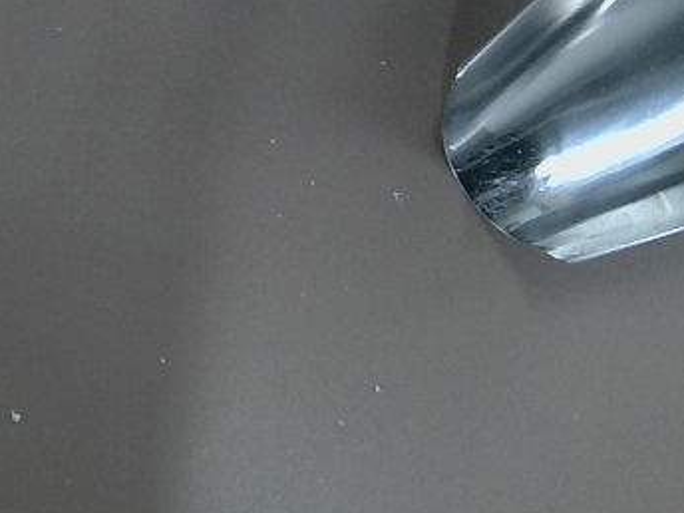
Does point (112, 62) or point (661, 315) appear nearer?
point (112, 62)

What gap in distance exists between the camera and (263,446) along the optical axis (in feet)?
0.995

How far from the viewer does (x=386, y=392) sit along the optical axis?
304 mm

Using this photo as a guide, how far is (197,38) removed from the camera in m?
0.289

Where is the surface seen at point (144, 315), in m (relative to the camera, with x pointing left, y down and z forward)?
(0.064, 0.019, 0.297)

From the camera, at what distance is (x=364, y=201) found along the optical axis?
0.298m

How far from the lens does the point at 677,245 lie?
0.306 meters

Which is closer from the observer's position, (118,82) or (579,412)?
(118,82)

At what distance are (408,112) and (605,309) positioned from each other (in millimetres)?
89

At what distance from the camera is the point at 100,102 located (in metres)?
0.289

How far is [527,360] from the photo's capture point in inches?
12.07

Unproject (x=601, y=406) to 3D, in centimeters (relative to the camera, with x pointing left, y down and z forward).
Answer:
(-8.3, 4.8, 31.0)

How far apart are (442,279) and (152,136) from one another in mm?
104

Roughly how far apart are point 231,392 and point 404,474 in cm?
6.2

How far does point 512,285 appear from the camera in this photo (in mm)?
304

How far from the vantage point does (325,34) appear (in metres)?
0.292

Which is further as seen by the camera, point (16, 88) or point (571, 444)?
point (571, 444)

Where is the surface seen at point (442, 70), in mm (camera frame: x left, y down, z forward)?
(-32, -60, 295)

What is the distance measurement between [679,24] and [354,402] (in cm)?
15.2

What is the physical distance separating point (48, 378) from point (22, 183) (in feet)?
0.210

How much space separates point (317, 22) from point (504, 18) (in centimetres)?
6.0
